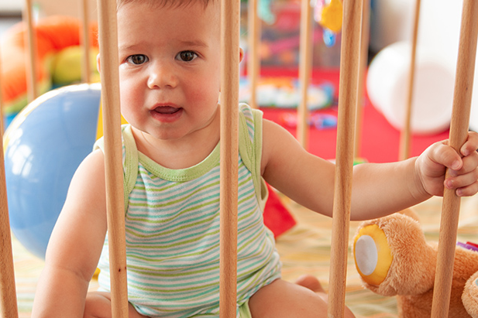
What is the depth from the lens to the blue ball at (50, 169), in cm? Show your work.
Edge pixels: (96, 83), (23, 246)
Real size parallel to the image plane ≈ 28.2 cm
Size in the image = √((96 − 23)² + (246 − 83)²) = 179 px
Focal length ≈ 690 px
Depth = focal length × real size ÷ size in the image = 690 × 28.2 ÷ 179 = 108.7 cm
